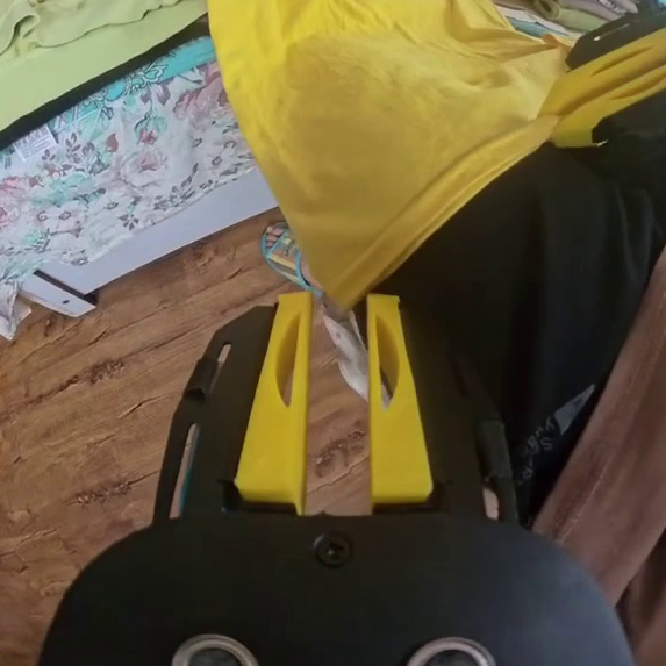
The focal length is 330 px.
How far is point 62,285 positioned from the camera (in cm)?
60.3

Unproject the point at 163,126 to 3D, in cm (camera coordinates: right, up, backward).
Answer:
(-23.3, 26.8, -34.9)

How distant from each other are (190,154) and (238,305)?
0.436m

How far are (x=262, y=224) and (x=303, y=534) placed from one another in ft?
2.899

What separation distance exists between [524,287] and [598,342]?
4.6cm

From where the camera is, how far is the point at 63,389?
0.721 metres

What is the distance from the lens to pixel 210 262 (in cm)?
82.4

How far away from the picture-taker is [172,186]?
1.565 feet

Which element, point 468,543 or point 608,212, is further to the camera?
point 608,212

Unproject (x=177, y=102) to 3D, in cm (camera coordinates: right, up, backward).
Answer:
(-20.5, 28.6, -32.5)

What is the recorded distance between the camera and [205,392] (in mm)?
83

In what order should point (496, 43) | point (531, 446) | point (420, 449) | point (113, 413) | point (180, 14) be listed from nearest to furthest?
point (420, 449)
point (531, 446)
point (180, 14)
point (496, 43)
point (113, 413)

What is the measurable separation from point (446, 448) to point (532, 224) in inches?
4.92

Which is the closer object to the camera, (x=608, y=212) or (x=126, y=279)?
(x=608, y=212)

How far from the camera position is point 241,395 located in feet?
0.273

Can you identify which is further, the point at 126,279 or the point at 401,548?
the point at 126,279

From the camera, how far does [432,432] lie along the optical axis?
0.243 feet

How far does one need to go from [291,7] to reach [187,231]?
55.4 centimetres

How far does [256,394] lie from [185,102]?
43.1 centimetres

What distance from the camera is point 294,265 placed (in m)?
0.797

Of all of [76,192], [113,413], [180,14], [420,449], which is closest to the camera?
[420,449]

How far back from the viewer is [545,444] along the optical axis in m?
0.129

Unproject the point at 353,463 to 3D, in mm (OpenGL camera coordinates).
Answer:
(50, -325, -788)
